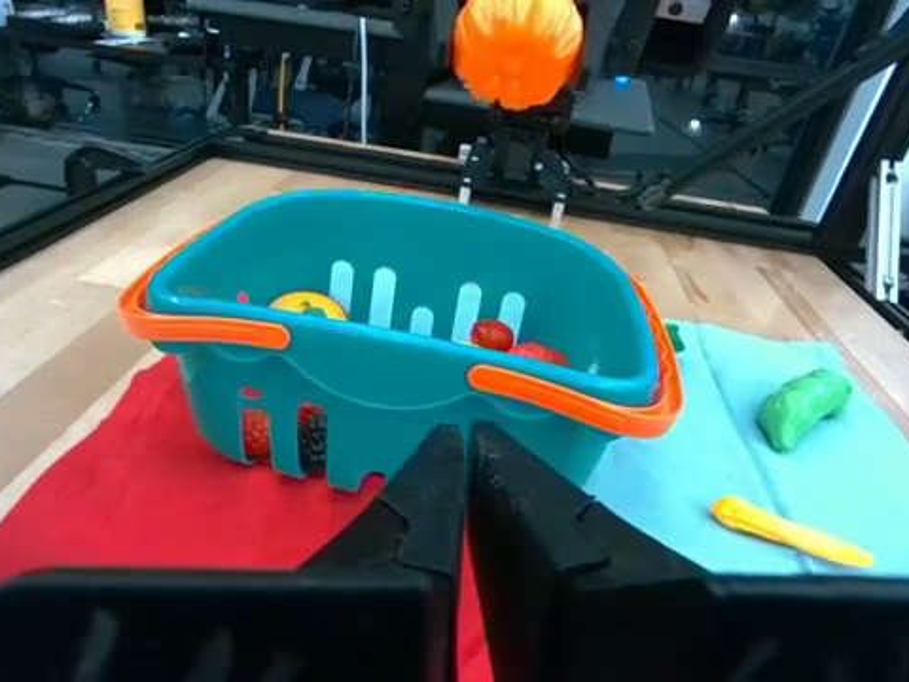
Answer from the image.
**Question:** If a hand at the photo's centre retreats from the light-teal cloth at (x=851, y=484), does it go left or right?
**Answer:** left

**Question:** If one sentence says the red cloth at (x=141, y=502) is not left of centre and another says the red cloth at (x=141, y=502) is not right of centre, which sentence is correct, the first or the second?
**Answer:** the second

